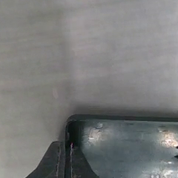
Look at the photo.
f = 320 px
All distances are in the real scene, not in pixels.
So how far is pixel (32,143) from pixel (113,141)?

3.9 cm

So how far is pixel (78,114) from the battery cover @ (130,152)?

3.0 cm

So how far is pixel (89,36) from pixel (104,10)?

1.2 cm

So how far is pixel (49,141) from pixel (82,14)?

6.1 cm

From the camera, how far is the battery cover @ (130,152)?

14.7 cm

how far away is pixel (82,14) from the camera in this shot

13.3 cm

